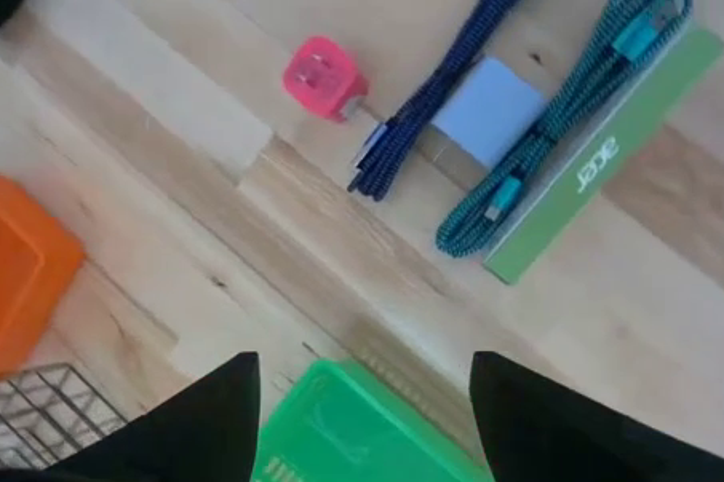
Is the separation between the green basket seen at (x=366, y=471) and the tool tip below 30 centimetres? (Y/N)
Y.
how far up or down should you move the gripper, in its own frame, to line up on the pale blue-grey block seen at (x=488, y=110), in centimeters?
4.9 up
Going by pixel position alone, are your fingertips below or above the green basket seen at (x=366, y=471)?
Above.
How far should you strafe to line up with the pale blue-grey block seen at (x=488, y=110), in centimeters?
7.3 right
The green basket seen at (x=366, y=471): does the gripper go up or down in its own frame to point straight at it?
down
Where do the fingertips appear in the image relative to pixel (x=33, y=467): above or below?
Above.
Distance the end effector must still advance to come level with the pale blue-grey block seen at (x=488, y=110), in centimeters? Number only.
18.2
